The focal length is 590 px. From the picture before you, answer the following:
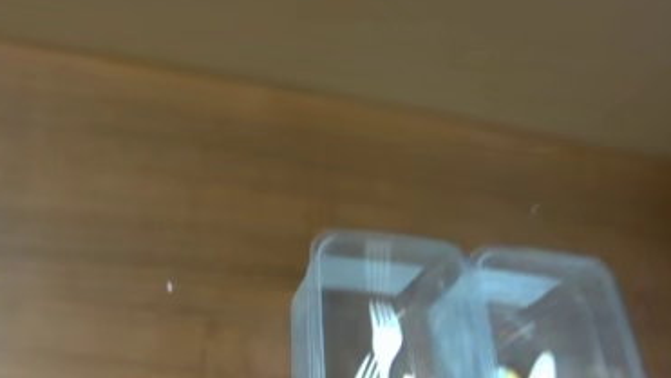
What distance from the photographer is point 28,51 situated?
59.8 cm

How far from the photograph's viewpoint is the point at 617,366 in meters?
0.511

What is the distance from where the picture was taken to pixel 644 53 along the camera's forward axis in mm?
668

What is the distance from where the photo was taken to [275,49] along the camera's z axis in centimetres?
62.8

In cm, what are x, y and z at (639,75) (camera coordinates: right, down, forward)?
(31.8, -11.9, 69.5)

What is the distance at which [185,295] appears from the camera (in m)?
0.505

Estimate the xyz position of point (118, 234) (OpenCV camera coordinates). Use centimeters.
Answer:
(-19.9, 4.1, 51.6)

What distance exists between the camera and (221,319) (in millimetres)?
504

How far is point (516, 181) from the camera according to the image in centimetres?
71.0

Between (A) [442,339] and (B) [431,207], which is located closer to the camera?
(A) [442,339]

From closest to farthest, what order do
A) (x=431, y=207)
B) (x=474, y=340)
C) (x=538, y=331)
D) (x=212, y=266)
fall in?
1. (x=474, y=340)
2. (x=212, y=266)
3. (x=538, y=331)
4. (x=431, y=207)

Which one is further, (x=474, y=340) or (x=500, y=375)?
(x=500, y=375)

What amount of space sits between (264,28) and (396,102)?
0.184 metres

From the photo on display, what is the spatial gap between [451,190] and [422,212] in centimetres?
5.0

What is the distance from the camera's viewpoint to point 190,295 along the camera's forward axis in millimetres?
506

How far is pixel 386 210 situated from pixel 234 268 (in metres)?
0.180

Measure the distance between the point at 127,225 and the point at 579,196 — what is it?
1.686ft

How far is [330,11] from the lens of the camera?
0.594 metres

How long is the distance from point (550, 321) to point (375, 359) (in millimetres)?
182

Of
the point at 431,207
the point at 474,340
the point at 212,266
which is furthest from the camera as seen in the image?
the point at 431,207

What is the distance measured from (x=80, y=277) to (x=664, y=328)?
1.941 ft

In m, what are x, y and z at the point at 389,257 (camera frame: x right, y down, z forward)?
(0.044, 0.058, 0.504)

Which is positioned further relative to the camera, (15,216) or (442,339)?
(442,339)
